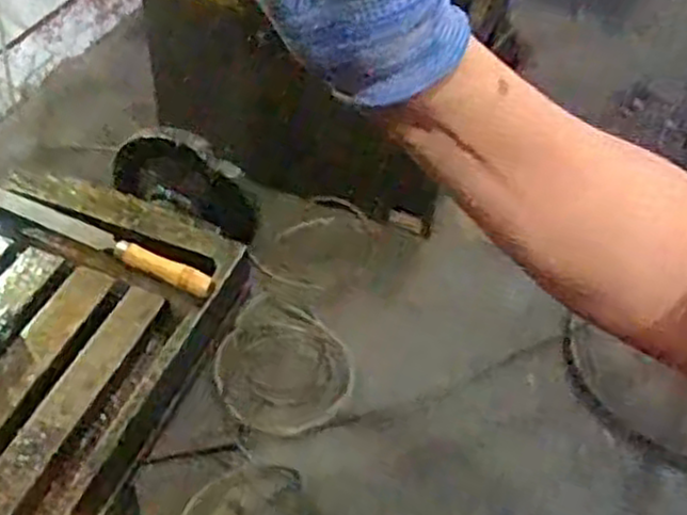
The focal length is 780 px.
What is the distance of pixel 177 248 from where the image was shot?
2.024 ft

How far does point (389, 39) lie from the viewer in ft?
0.890

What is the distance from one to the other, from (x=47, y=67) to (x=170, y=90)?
0.594 meters

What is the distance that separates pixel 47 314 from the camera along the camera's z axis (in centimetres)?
55.2

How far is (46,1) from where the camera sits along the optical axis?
2.120 metres

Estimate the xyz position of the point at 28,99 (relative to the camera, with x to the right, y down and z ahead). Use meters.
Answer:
(-0.913, -0.459, 2.152)

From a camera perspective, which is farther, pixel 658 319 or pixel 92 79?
pixel 92 79

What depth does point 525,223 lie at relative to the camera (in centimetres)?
35.0

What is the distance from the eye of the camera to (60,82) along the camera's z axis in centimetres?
219.5

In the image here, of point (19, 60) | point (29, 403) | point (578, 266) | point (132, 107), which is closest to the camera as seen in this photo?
point (578, 266)

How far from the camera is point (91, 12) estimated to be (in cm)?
234.1

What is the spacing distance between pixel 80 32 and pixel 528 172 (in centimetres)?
227.0

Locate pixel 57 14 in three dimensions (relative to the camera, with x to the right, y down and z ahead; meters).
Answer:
(-0.843, -0.721, 2.191)

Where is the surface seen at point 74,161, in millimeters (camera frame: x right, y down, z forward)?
(-683, -244, 1907)

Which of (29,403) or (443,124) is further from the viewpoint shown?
(29,403)

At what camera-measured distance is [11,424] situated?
1.631ft

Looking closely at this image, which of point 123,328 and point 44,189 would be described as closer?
point 123,328

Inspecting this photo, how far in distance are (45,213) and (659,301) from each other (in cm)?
45.8

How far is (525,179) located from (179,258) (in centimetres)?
34.3

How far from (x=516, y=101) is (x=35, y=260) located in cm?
41.4

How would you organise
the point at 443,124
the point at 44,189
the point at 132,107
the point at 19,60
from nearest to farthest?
the point at 443,124 → the point at 44,189 → the point at 19,60 → the point at 132,107

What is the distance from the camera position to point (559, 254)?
36.2 centimetres

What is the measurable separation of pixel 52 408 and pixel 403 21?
1.203ft
